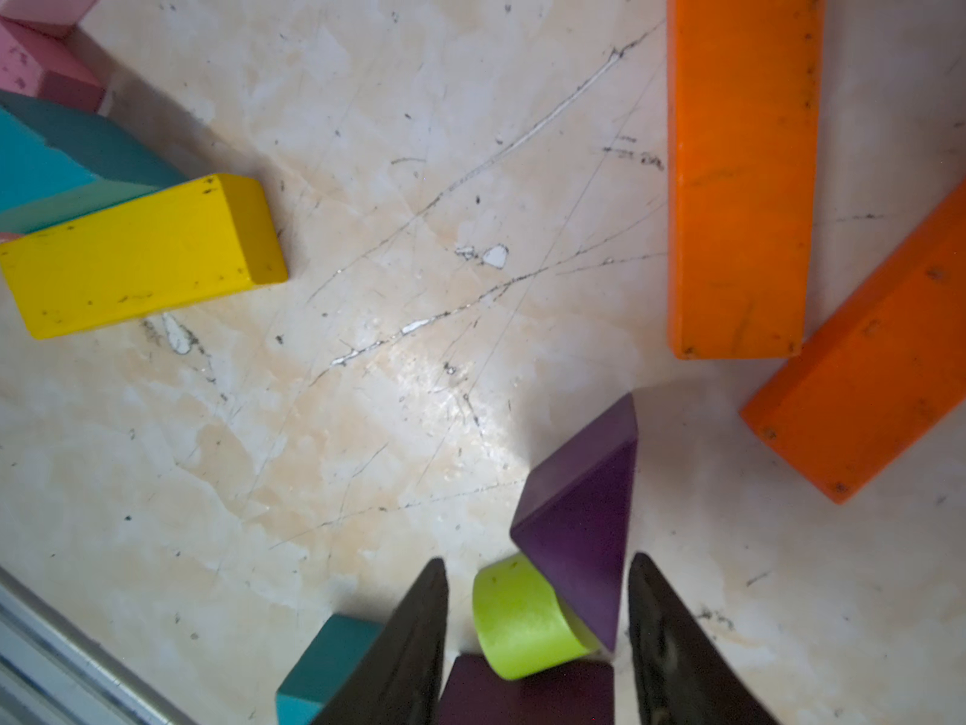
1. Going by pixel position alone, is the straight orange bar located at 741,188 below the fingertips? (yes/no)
no
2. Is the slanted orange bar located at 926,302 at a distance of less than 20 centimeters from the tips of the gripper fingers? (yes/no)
yes
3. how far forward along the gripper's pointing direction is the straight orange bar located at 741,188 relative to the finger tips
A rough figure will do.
around 4 centimeters
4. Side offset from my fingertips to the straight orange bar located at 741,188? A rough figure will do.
5 centimeters to the right
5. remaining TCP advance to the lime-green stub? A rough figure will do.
around 2 centimeters
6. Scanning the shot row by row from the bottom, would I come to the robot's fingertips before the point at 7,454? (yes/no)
yes
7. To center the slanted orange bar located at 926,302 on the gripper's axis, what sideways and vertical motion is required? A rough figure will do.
9 centimeters to the right, 6 centimeters up
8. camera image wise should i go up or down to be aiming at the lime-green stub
down
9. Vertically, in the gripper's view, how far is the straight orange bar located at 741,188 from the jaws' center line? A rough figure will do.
8 centimeters up
